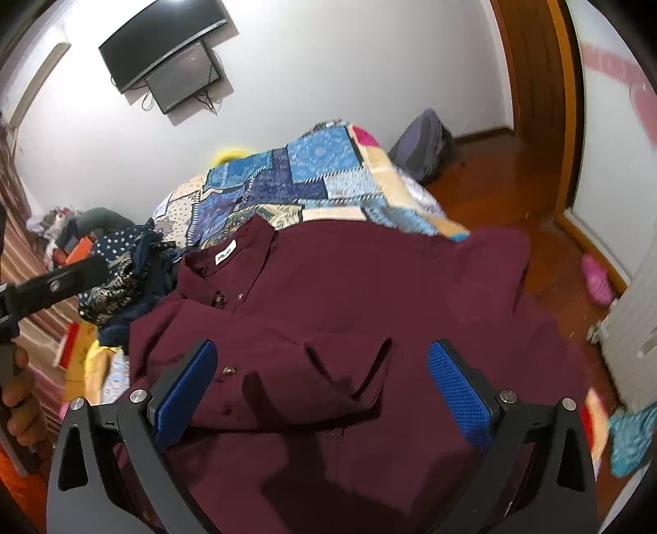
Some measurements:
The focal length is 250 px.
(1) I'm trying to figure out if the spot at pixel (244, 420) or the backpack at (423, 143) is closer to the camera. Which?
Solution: the spot at pixel (244, 420)
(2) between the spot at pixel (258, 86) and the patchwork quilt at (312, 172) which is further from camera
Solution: I'd go with the spot at pixel (258, 86).
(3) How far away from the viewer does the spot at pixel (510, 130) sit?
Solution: It's about 138.0 cm away.
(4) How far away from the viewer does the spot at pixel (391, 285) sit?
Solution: 24.0 cm, roughly.
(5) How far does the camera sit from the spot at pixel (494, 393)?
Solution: That's 6.4 cm.
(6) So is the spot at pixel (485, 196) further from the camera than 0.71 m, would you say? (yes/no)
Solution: yes
